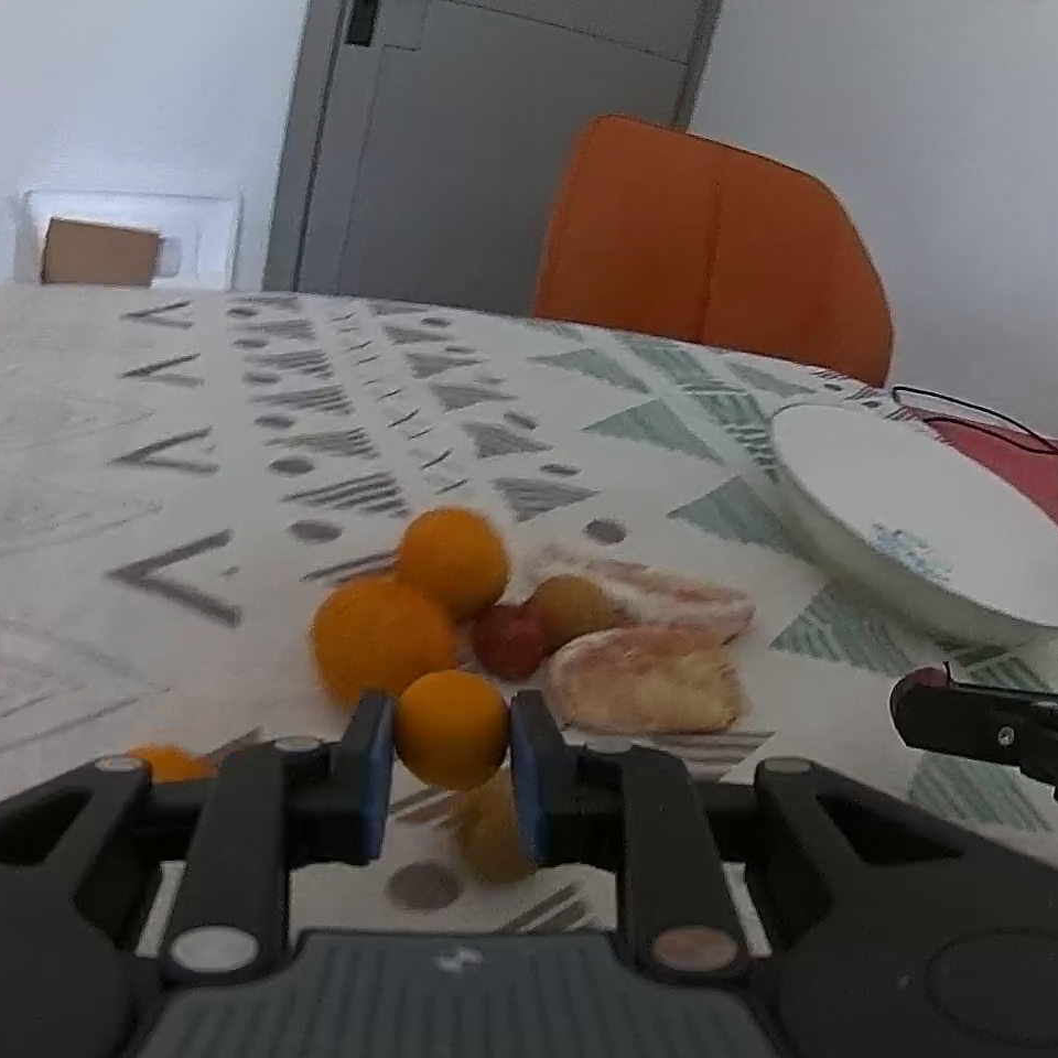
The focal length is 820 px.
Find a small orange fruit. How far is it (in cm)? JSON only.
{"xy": [382, 633], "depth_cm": 21.8}
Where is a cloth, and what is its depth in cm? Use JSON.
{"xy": [69, 538], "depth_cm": 26.2}
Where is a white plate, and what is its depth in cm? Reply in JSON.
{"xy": [908, 518], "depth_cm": 41.4}
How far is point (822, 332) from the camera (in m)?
0.877
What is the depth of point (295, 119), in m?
1.478
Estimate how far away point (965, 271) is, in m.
1.004
